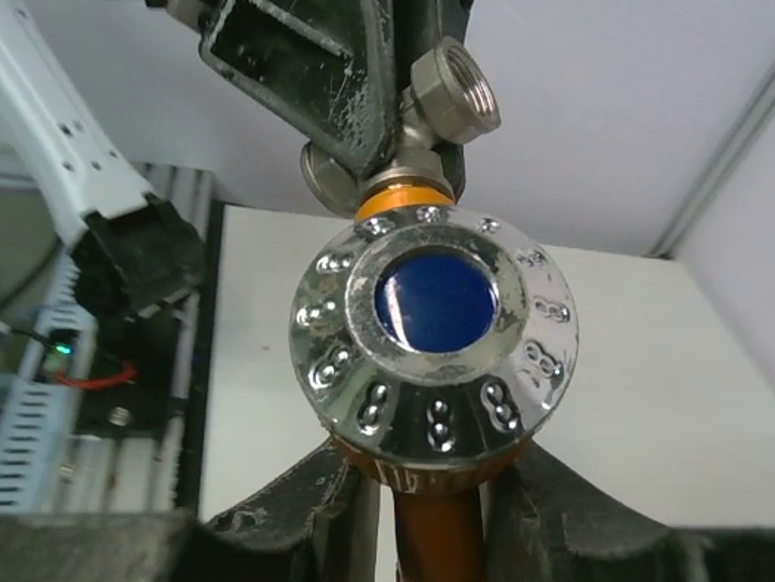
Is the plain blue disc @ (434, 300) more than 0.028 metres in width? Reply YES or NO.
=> NO
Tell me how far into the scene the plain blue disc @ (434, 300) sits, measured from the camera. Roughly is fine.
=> The plain blue disc @ (434, 300) sits about 8 centimetres away.
